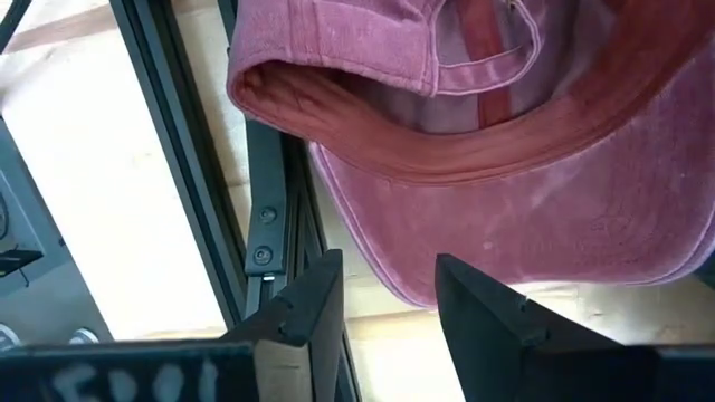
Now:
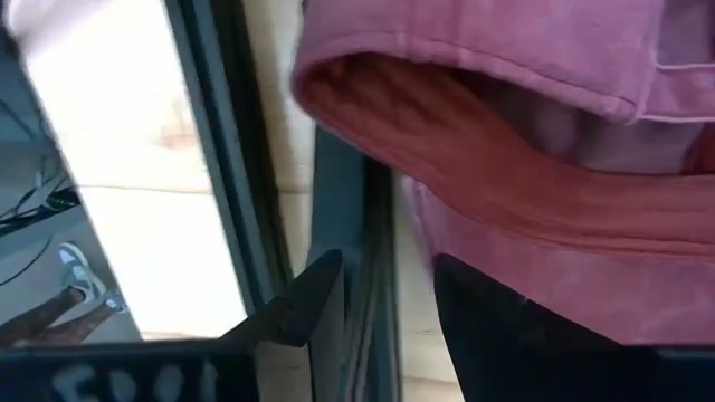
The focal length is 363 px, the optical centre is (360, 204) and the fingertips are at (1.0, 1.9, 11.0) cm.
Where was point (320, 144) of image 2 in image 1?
[251, 140]
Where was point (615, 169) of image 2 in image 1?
[442, 131]
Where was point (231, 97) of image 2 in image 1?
[185, 116]
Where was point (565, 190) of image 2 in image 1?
[417, 147]
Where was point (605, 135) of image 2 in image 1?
[428, 109]
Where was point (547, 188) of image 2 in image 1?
[405, 146]
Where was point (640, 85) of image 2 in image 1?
[431, 73]
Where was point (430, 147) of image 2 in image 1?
[325, 124]
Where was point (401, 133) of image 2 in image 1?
[305, 116]
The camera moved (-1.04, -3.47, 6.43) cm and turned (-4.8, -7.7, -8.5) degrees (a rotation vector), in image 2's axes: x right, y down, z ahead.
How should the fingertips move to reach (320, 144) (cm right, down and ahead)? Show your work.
In image 1: (251, 140)
Lens distortion: small
Corrected for the turn = (251, 140) rotated by (4.8, 7.7, 8.5) degrees = (313, 99)
Shift in y = 99 - 144 = -45 px
Pixels from centre = 99 - 204 = -105 px
Depth = (focal length × move down - pixels from centre × move ahead) / shift = (363 × (-3.47) - (-105) × 6.43) / (-45) = (-1259.61 - (-675.15)) / (-45) = -584.46 / (-45) = 13.0 cm
Right of the camera = (x - centre x) × depth / focal length = (320 - 360) × 13.0 / 363 = -1.4 cm
Down from the camera = (y - centre y) × depth / focal length = (144 - 204) × 13.0 / 363 = -2.1 cm
From the fingertips = (right, down, depth) - fingertips = (-1.4, -2.1, 13.0) - (1.0, 1.9, 11.0) = (-2.4, -4.0, 2.0) cm
If I closed now, would that point be between the fingertips? no
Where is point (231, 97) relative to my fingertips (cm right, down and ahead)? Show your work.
In image 1: (185, 116)
Lens distortion: small
Corrected for the turn = (185, 116) rotated by (4.8, 7.7, 8.5) degrees = (254, 68)
Shift in y = 68 - 97 = -29 px
Pixels from centre = 68 - 204 = -136 px
Depth = (focal length × move down - pixels from centre × move ahead) / shift = (363 × (-3.47) - (-136) × 6.43) / (-29) = (-1259.61 - (-874.48)) / (-29) = -385.13 / (-29) = 13.3 cm
Right of the camera = (x - centre x) × depth / focal length = (231 - 360) × 13.3 / 363 = -4.7 cm
Down from the camera = (y - centre y) × depth / focal length = (97 - 204) × 13.3 / 363 = -3.9 cm
From the fingertips = (right, down, depth) - fingertips = (-4.7, -3.9, 13.3) - (1.0, 1.9, 11.0) = (-5.7, -5.8, 2.3) cm
If I closed now, would that point be between the fingertips? no
